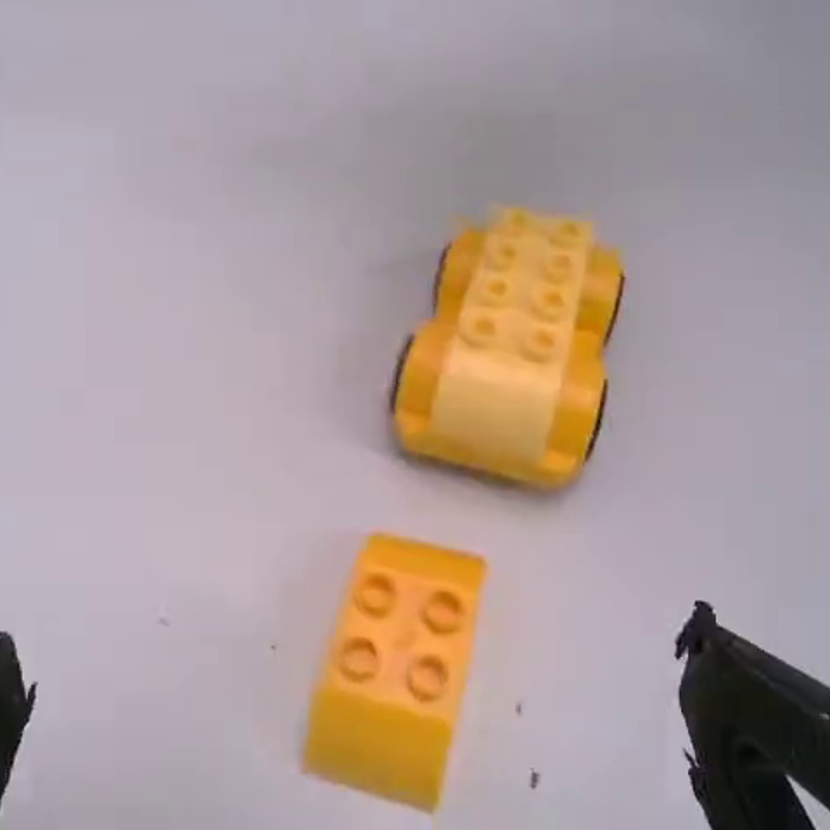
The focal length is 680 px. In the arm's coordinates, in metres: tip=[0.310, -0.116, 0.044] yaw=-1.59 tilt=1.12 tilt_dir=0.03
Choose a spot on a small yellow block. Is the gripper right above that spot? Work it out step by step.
Small yellow block: pixel (396, 666)
Where the gripper would land: (385, 764)
Offset right in the image ≈ 0.004 m
Offset up in the image ≈ 0.019 m
Image right, in the arm's axes = (cos(yaw), sin(yaw)) = (cos(-1.59), sin(-1.59)) = (-0.019, -1.000)
Image up, in the arm's axes = (-sin(yaw), cos(yaw)) = (1.000, -0.019)
Move = offset right · image right + offset up · image up = 0.004 · (-0.019, -1.000) + 0.019 · (1.000, -0.019) = (0.019, -0.004) m
Target = tip + move = (0.310, -0.116) + (0.019, -0.004) = (0.329, -0.120) m
Distance to move = √(0.019² + (-0.004)²) = 0.019 m
Lined up (within 0.02 m)? 0.019 < 0.02, so yes
